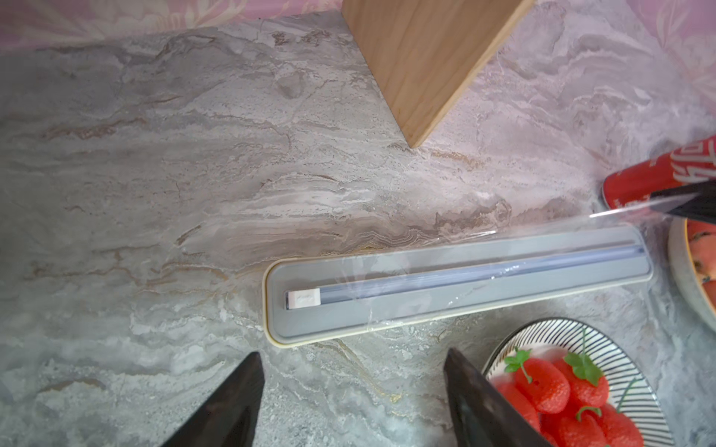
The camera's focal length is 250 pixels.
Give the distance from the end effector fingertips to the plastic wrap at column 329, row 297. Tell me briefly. 7.5 centimetres, roughly.
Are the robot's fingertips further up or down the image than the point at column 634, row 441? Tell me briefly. The robot's fingertips are further up in the image.
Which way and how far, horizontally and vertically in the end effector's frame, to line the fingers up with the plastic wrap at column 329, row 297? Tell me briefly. You'd move 1.7 centimetres left and 3.1 centimetres down.
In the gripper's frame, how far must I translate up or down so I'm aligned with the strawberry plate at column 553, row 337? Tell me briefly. It's 11.6 centimetres down.
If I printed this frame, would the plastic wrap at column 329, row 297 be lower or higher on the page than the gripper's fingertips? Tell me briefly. In the frame, the plastic wrap at column 329, row 297 appears higher than the gripper's fingertips.
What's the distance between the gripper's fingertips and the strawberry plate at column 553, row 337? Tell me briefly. Something like 24.6 centimetres.
